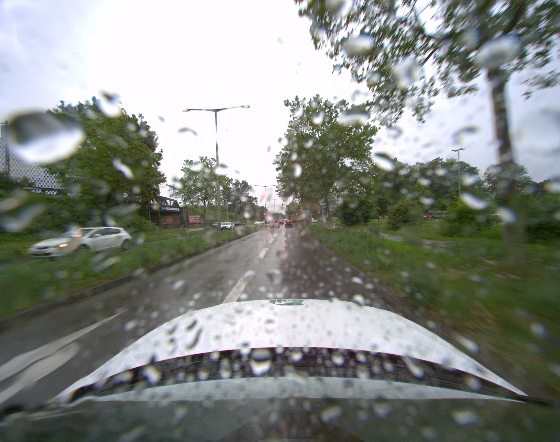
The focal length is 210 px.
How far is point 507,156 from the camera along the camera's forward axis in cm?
370

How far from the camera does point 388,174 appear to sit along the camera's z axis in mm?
66131

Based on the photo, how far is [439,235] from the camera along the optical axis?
13783mm

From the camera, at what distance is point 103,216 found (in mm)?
26611

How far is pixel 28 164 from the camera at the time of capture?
6734 centimetres

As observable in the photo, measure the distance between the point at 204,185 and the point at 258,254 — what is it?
85.7 ft

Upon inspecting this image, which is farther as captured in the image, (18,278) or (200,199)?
(200,199)

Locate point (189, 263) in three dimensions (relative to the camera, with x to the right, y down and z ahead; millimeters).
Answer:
(-3513, 1605, 7813)

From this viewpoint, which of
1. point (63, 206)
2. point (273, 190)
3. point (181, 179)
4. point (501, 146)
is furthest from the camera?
point (273, 190)

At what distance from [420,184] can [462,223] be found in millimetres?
19123

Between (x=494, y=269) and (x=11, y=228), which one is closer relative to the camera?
(x=494, y=269)

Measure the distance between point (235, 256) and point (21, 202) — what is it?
32.0 metres

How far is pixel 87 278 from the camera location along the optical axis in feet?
15.8

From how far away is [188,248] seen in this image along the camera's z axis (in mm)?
9427

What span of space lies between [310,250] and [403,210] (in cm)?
2525

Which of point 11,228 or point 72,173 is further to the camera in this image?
point 11,228

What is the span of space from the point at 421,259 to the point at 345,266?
2424 millimetres

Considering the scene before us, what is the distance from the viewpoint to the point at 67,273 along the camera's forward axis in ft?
13.7

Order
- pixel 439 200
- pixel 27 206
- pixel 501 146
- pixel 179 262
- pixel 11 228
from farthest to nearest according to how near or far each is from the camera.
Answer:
pixel 27 206 > pixel 11 228 > pixel 439 200 > pixel 179 262 > pixel 501 146

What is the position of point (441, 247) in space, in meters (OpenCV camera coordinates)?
(6.08, 1.04, 8.10)

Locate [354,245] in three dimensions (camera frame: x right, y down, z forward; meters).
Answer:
(2.89, 1.04, 8.58)

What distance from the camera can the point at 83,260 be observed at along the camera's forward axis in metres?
5.10

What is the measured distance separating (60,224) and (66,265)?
29330 mm
